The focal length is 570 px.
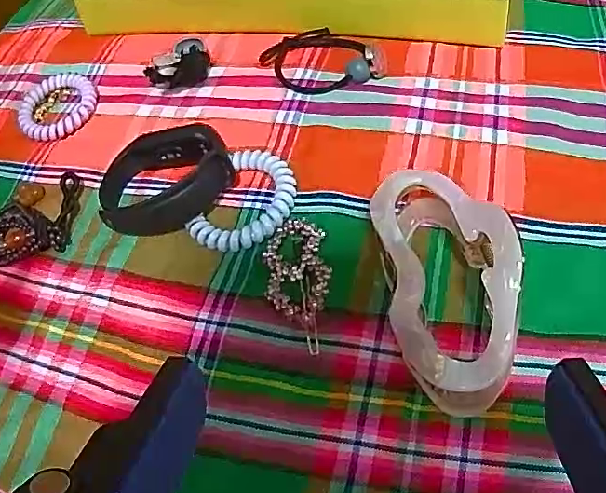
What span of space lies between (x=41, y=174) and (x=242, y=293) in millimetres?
147

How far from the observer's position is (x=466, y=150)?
0.837 feet

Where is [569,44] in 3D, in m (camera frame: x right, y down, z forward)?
(0.152, -0.117, 0.290)

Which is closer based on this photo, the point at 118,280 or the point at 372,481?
the point at 372,481

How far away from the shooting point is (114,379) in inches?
8.56

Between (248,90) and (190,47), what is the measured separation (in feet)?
0.157

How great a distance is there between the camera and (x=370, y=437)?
190 millimetres

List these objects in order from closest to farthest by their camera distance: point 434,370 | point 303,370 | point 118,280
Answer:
point 434,370 → point 303,370 → point 118,280

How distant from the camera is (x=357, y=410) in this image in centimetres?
19.7

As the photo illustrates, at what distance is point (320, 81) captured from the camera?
0.975ft

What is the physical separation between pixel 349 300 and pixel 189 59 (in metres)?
0.174

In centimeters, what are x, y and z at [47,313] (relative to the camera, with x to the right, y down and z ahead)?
(-11.6, 3.1, 24.1)

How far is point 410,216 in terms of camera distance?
0.757 feet

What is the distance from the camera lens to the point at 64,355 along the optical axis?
0.743ft

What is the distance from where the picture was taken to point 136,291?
9.39 inches

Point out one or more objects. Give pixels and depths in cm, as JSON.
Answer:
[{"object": "empty yellow box", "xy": [283, 9], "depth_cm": 31.0}, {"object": "rhinestone clip", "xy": [297, 275], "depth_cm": 22.1}]

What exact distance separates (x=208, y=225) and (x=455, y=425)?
13.1 cm

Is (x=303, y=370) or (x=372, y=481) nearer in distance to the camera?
(x=372, y=481)
